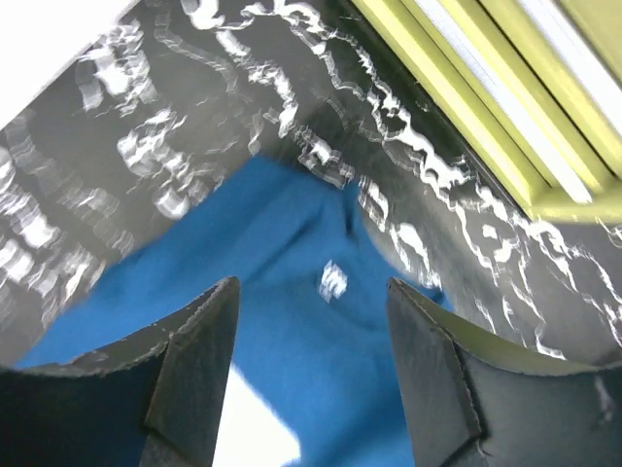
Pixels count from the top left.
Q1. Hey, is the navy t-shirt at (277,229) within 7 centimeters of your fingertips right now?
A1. No

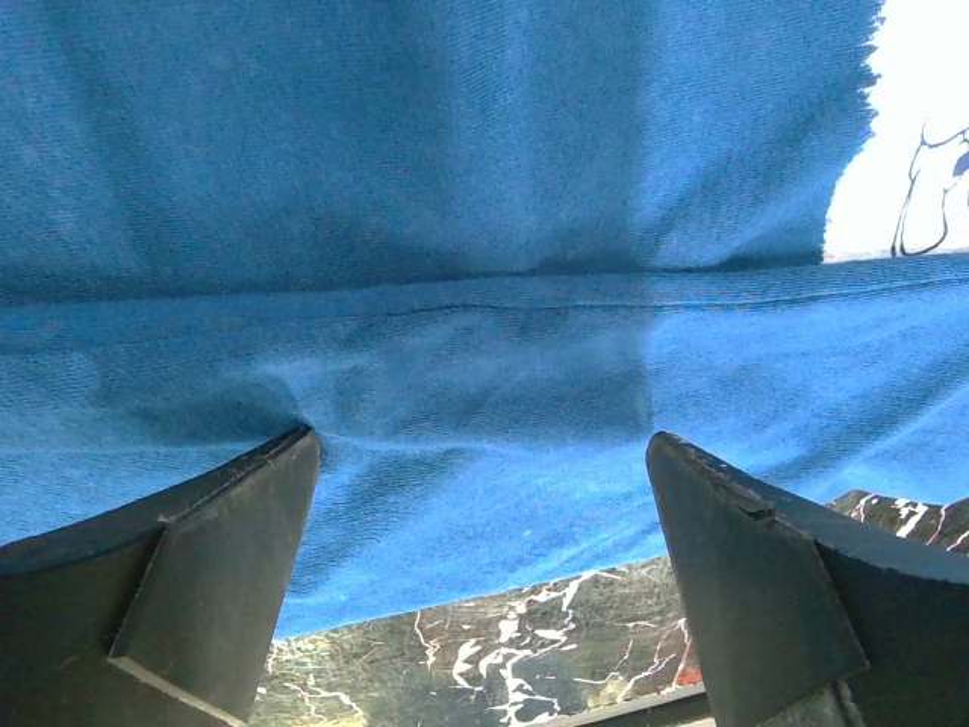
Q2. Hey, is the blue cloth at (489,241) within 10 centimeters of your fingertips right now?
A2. Yes

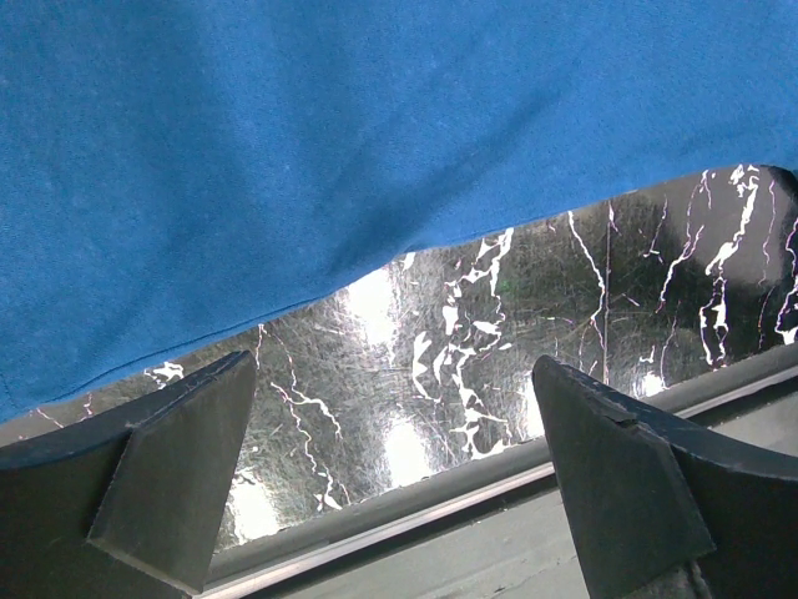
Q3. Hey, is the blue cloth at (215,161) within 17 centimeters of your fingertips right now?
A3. Yes

